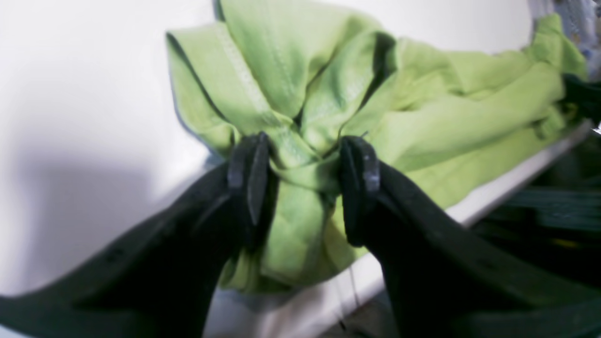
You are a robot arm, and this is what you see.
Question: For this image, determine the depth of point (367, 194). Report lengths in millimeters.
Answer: 79 millimeters or so.

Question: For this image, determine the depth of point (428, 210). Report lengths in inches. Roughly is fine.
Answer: 3 inches from the camera.

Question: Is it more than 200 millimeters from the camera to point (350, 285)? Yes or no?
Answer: no

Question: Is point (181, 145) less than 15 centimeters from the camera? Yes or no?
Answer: yes

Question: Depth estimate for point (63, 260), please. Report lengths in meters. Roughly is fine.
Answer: Approximately 0.09 meters.

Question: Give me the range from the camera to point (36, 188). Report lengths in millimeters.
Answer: Somewhere near 89 millimeters.

